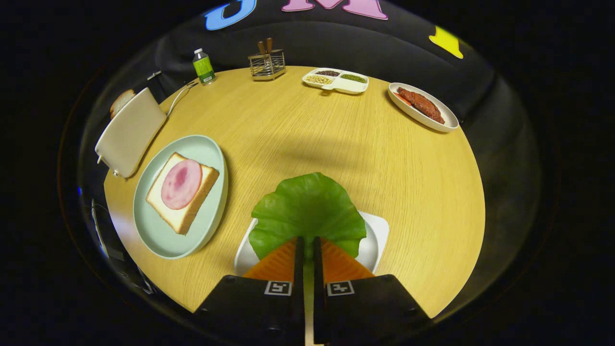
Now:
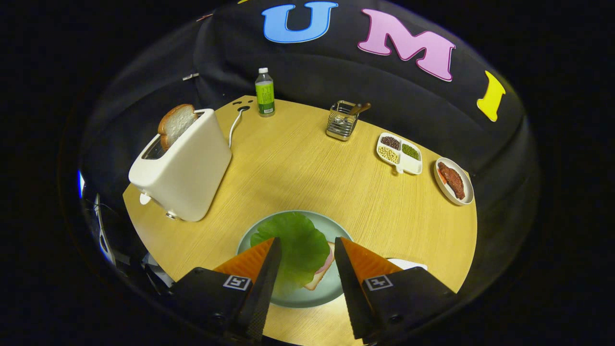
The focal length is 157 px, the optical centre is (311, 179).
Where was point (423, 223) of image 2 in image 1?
[370, 144]
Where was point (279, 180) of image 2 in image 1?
[194, 126]
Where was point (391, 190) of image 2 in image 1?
[315, 109]
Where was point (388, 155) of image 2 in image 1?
[316, 80]
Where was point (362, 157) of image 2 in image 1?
[286, 88]
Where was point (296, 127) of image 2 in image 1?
[228, 83]
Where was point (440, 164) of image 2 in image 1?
[399, 89]
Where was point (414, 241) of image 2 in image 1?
[352, 168]
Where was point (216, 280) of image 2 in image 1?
on the gripper
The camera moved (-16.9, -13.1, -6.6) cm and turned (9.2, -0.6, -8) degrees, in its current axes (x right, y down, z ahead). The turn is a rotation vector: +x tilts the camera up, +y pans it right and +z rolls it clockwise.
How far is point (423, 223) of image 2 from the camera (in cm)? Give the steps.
In image 1: (370, 144)
Lens distortion: too large to triangulate
Depth by eye ≈ 29.2 cm
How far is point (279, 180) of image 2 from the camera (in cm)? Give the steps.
In image 1: (194, 126)
Lens distortion: too large to triangulate
Depth by eye ≈ 35.1 cm
